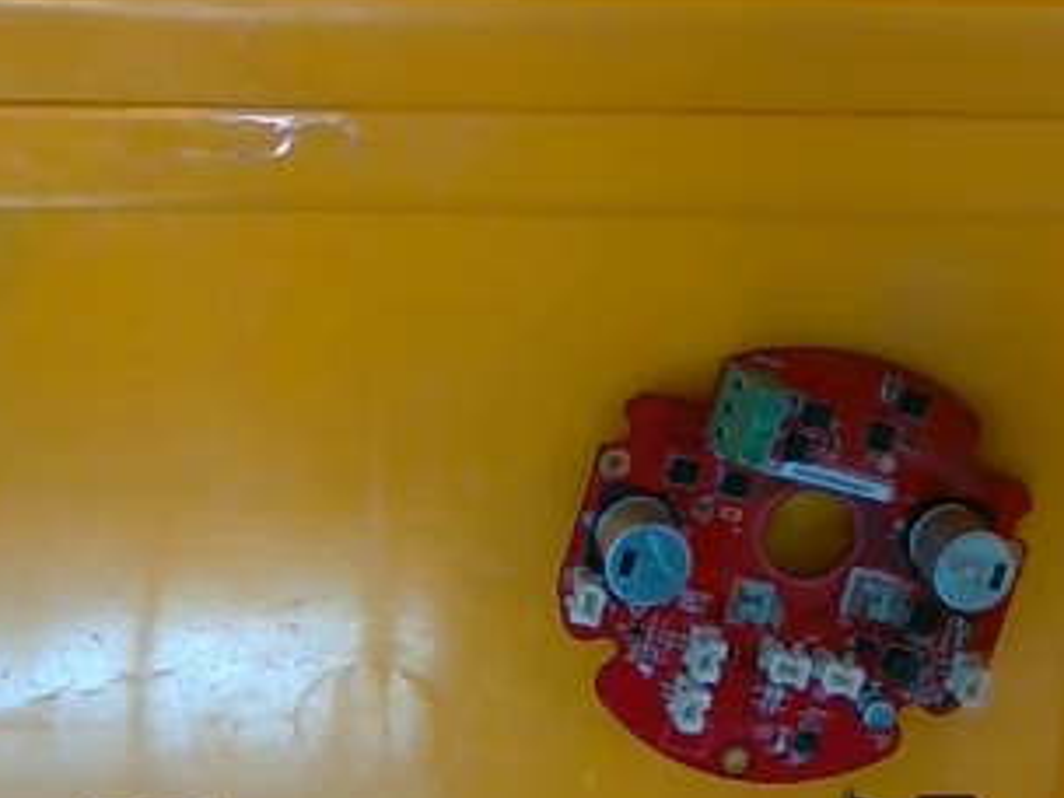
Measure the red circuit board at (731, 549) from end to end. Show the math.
Physical size: about 8.8 cm
Edges: (583, 511), (1003, 619)
Apparent size = sqrt((1003 - 583)^2 + (619 - 511)^2) = 434 px
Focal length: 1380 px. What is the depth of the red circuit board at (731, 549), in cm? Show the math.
Distance = focal length * physical size / apparent size = 1380 * 8.8 / 434 = 28.0 cm
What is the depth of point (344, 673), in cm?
28.6
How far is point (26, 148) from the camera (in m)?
0.181
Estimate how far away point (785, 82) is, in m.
0.182
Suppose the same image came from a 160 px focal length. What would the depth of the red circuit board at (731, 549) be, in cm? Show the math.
Distance = focal length * physical size / apparent size = 160 * 8.8 / 434 = 3.2 cm
